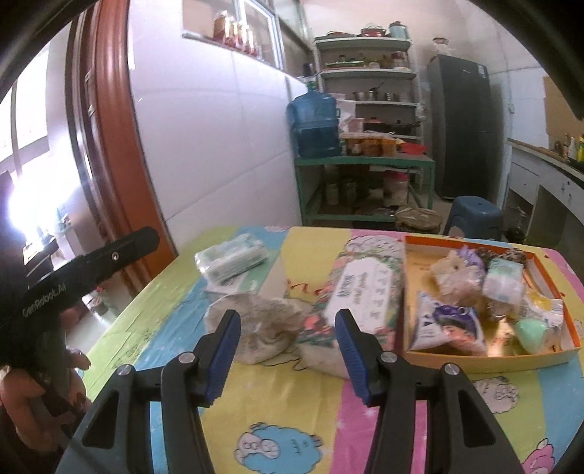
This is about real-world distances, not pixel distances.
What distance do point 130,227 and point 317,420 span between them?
45.5 centimetres

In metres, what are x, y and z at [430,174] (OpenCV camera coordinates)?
(0.790, -0.449, 1.017)

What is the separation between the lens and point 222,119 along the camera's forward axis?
1.937 feet

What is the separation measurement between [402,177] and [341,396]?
5.965 ft

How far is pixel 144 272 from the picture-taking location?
0.429 metres

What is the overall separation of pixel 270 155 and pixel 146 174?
65.6 centimetres

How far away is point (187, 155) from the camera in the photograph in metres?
0.486

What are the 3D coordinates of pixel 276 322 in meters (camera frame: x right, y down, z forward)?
(-0.014, 0.071, 0.226)

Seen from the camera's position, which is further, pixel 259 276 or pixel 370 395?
pixel 259 276

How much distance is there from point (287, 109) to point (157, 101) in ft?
2.999

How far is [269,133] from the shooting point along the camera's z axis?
906 mm

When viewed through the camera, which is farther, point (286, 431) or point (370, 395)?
point (286, 431)

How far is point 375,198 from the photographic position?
6.112ft

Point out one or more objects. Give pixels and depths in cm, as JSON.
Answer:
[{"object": "long wipes pack", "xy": [365, 287], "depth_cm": 21.9}, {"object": "tissue pack", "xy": [233, 261], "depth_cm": 24.4}]

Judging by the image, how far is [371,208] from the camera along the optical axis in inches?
63.06

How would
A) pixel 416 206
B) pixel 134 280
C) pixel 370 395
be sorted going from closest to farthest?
1. pixel 370 395
2. pixel 134 280
3. pixel 416 206

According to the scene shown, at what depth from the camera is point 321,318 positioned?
0.200 metres

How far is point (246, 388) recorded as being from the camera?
7.91 inches
